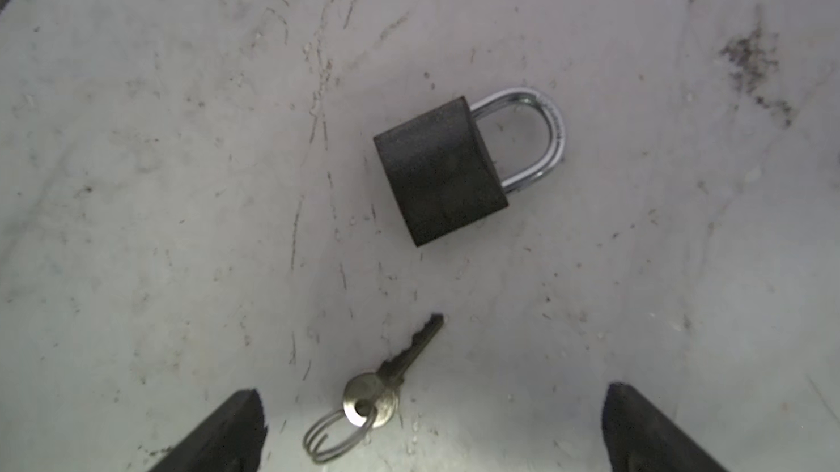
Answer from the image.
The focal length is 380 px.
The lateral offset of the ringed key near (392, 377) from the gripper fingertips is 1.0 cm to the left.
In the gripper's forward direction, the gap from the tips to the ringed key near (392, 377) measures 1.7 cm.
